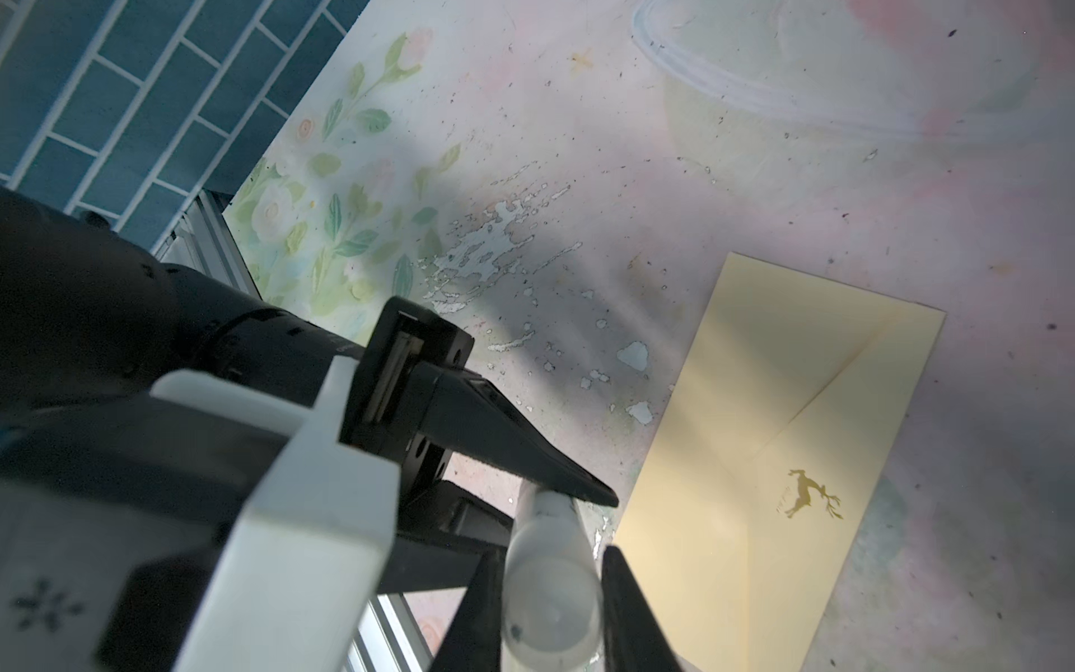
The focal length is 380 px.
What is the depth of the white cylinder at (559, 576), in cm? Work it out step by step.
Real size ≈ 2.1 cm
Edge pixels: (504, 575), (598, 578)
Size in pixels = √((598 - 504)² + (578 - 575)²) = 94 px
Distance = focal length × real size / size in pixels = 380 × 2.1 / 94 = 8.5 cm
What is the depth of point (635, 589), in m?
0.078
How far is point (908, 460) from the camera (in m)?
0.196
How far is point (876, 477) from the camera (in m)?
0.199
